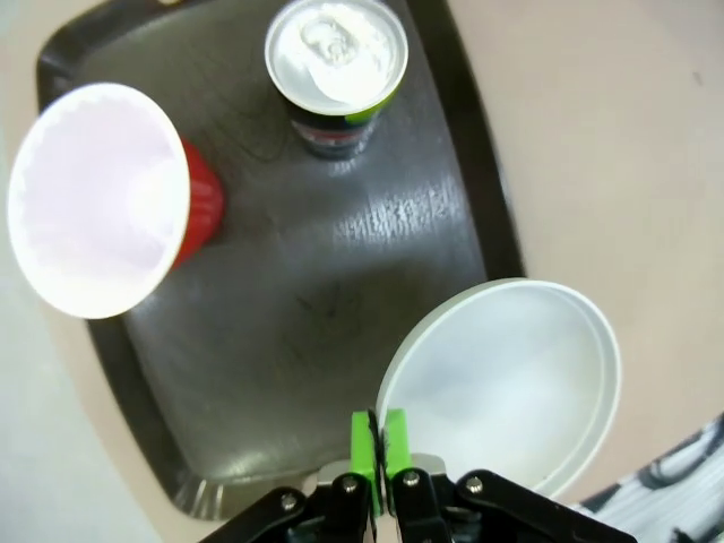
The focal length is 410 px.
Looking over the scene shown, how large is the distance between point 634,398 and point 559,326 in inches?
9.15

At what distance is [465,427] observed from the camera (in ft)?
0.603

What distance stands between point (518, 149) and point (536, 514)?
0.243 metres

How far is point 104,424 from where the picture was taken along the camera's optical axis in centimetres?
27.1

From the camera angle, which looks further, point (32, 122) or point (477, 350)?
point (32, 122)

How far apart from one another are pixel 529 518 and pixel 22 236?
0.708 feet

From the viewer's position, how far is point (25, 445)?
0.887 feet

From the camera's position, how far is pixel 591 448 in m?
0.174

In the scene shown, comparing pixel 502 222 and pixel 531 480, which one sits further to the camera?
pixel 502 222

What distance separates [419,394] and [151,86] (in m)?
0.255

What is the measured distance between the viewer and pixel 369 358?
282mm

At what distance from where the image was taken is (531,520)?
0.080m

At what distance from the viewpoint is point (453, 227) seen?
269 millimetres

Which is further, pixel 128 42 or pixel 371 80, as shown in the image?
pixel 128 42

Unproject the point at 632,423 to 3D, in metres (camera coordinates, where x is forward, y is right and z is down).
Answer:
(0.310, 0.266, 0.137)

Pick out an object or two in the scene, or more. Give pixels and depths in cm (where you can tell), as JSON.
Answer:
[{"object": "dark can", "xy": [336, 70], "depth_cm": 13.7}, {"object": "red cup", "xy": [96, 198]}, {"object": "shallow white bowl", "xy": [503, 386], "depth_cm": 18.1}]

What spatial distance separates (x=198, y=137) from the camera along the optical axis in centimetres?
24.6

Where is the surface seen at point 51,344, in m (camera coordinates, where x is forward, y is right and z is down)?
(0.257, -0.236, 0.050)
